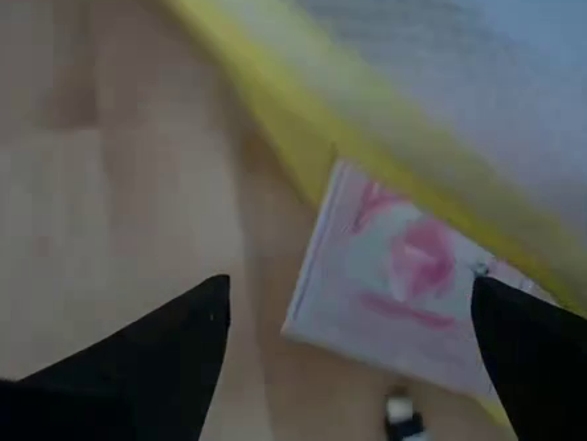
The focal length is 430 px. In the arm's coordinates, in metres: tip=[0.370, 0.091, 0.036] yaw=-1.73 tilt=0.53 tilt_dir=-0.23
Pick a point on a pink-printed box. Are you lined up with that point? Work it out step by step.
Pink-printed box: at (393, 266)
Where the gripper would land: (337, 295)
Offset right in the image ≈ 0.018 m
Offset up in the image ≈ 0.009 m
Image right, in the arm's axes = (cos(yaw), sin(yaw)) = (cos(-1.73), sin(-1.73)) = (-0.159, -0.987)
Image up, in the arm's axes = (-sin(yaw), cos(yaw)) = (0.987, -0.159)
Move = offset right * image right + offset up * image up = 0.018 * (-0.159, -0.987) + 0.009 * (0.987, -0.159) = (0.006, -0.019) m
New position = tip + move = (0.370, 0.091) + (0.006, -0.019) = (0.376, 0.072) m
Length of the move = sqrt(0.006^2 + (-0.019)^2) = 0.01992 m
Lined up (within 0.02 m)? 0.01992 < 0.02, so yes
